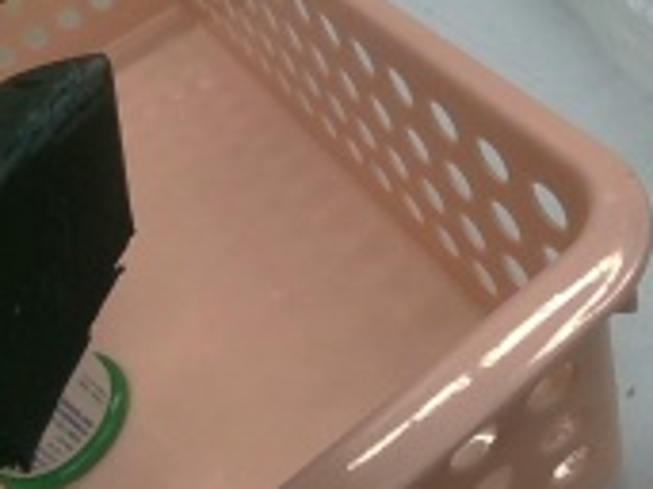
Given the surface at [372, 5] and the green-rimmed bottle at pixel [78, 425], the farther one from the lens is the green-rimmed bottle at pixel [78, 425].
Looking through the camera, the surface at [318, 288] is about 22.7 centimeters away.
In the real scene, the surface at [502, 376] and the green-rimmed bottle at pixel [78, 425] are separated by 14.3 centimeters, point to point.
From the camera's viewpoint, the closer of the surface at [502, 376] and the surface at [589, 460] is the surface at [502, 376].
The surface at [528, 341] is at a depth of 10.1 centimeters.
